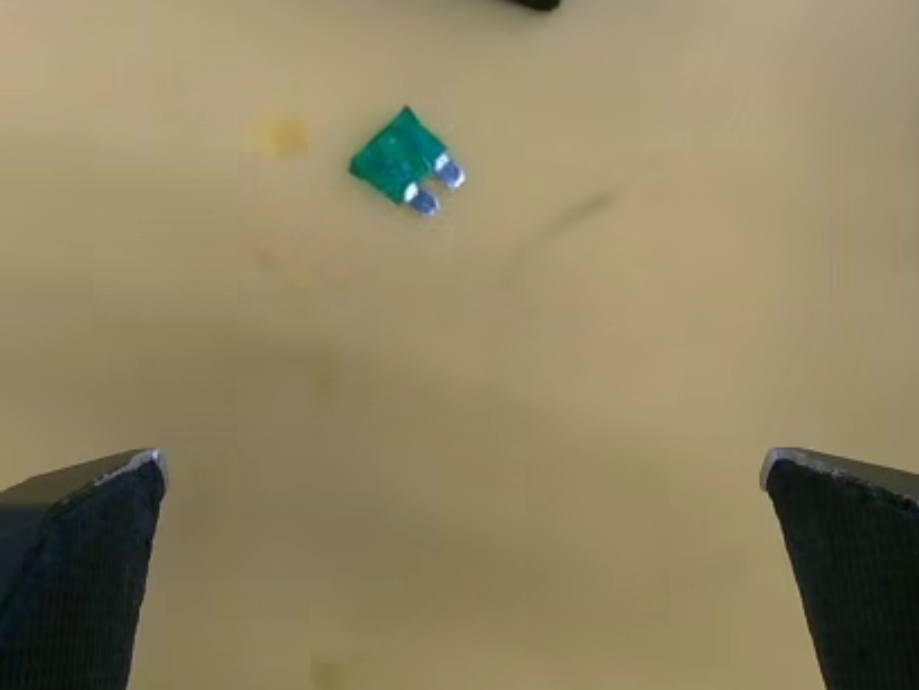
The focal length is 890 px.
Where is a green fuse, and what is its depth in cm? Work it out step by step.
Location: (405, 160)
Endpoints: (374, 135), (436, 197)
Size in the image = √((436 − 374)² + (197 − 135)²) = 88 px
True size ≈ 1.8 cm
Depth = focal length × true size / size in the image = 890 × 1.8 / 88 = 18.2 cm
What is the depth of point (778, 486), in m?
0.10
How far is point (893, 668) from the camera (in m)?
0.08
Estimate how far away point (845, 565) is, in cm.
8.5
